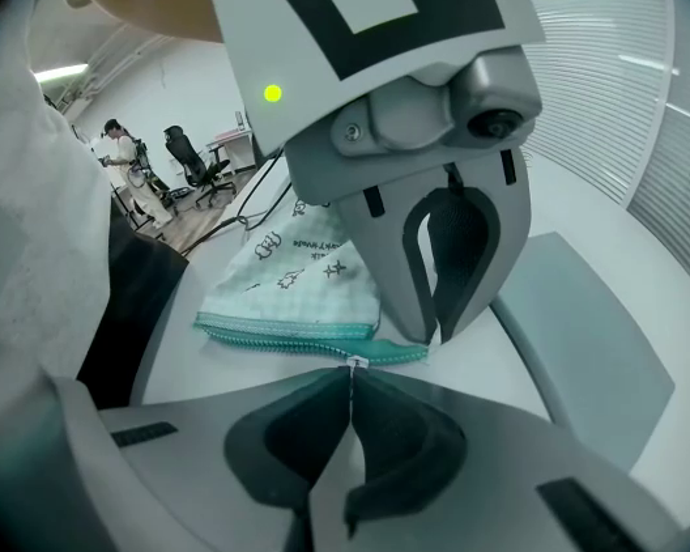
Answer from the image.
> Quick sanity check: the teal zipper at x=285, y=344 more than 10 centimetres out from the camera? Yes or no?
Yes
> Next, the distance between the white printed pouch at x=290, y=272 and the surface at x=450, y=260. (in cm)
11.7 centimetres
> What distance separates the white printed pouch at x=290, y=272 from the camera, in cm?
15.4 centimetres
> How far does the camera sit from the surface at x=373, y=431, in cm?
6.6 centimetres
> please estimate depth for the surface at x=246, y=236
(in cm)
23.9 centimetres
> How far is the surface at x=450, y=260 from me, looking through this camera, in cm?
11.9 centimetres
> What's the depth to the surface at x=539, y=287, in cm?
11.7 centimetres
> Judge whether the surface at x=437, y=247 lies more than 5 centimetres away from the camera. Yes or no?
Yes
